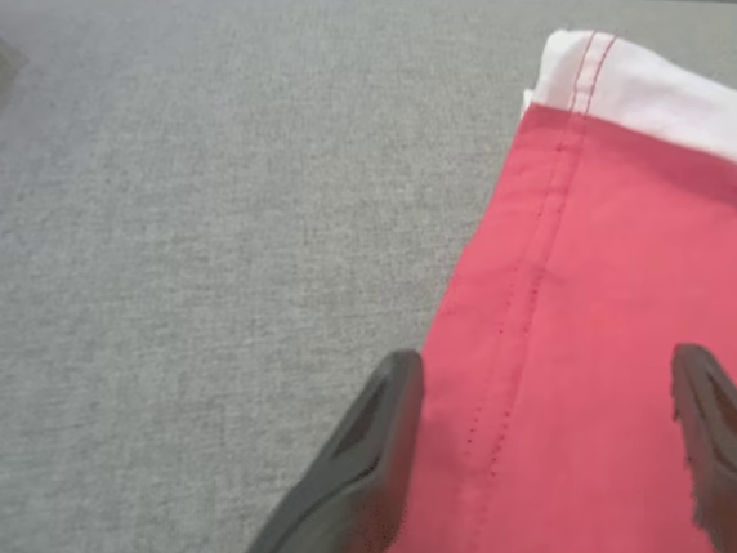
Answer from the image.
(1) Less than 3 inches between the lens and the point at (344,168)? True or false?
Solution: False.
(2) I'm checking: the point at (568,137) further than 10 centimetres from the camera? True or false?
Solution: True.
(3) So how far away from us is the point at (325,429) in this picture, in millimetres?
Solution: 129 millimetres.
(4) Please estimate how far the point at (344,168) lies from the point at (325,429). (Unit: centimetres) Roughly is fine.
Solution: 8 centimetres.
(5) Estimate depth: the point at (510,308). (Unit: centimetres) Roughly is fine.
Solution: 14 centimetres.
